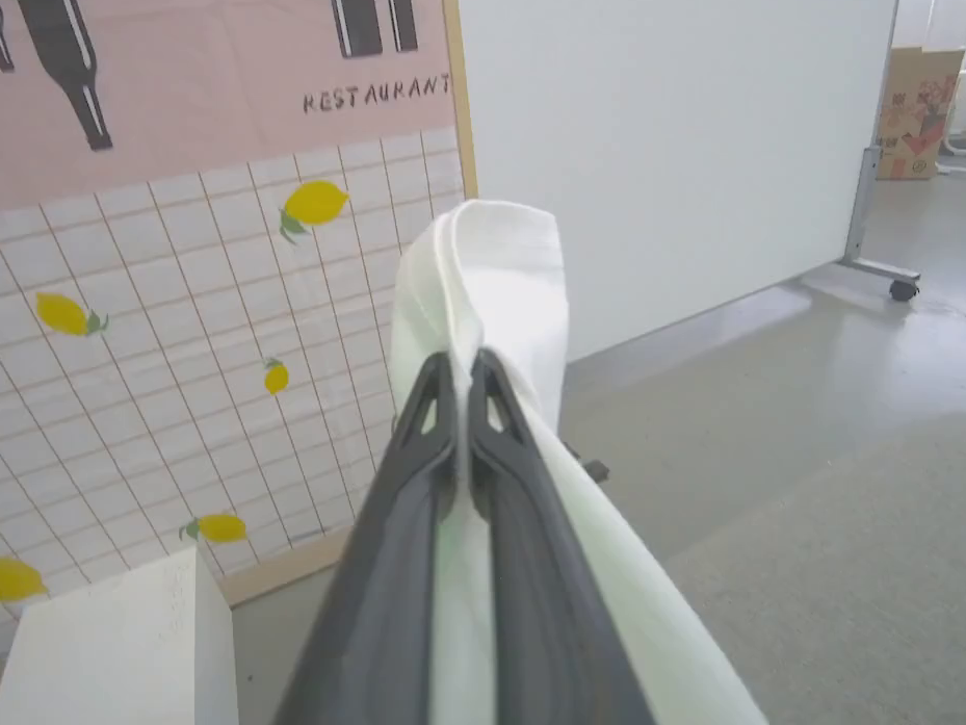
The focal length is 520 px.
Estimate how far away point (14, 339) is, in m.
0.493
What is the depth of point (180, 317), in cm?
54.7
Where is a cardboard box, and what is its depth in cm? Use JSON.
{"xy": [923, 71], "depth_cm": 183.9}
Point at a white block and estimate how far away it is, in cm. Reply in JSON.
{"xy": [119, 661], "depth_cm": 54.1}
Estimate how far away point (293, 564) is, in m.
0.739
